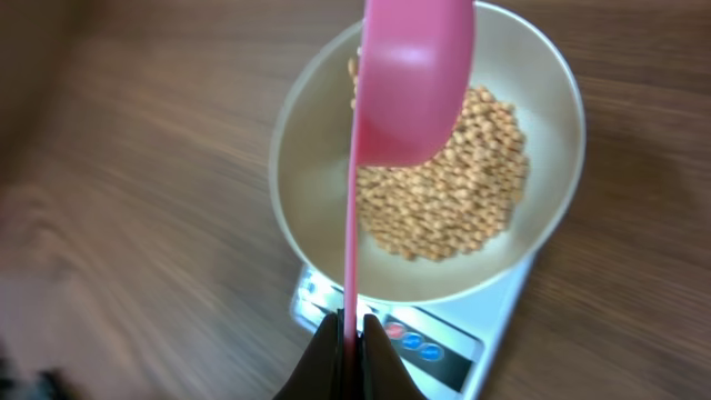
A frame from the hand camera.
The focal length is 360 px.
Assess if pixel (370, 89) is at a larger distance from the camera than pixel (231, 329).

no

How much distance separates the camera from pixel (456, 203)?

about 225 mm

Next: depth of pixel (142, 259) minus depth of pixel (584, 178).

about 199 mm

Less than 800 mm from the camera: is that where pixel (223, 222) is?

yes

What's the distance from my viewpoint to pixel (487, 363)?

about 226 mm

